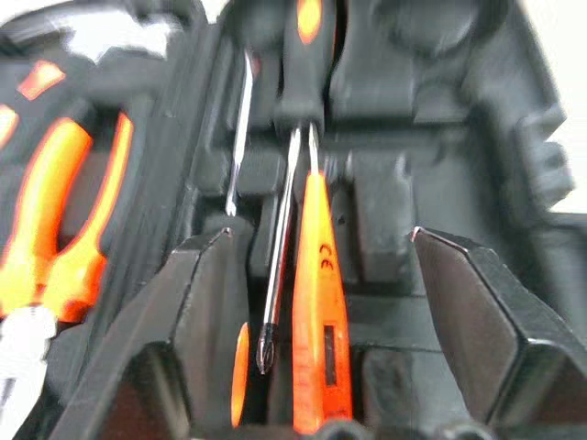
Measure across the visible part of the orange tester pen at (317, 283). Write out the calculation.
True span ≈ 1.5 cm
Edge pixels: (293, 285), (342, 283)
Apparent span = √((342 − 293)² + (285 − 283)²) = 49 px
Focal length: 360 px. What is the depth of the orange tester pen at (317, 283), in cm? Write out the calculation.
Depth = focal length × true span ÷ apparent span = 360 × 1.5 ÷ 49 = 11.0 cm
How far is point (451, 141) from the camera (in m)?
0.145
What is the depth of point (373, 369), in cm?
10.8
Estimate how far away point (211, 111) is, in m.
0.160
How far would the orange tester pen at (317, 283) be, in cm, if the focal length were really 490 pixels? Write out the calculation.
Depth = focal length × true span ÷ apparent span = 490 × 1.5 ÷ 49 = 15.0 cm
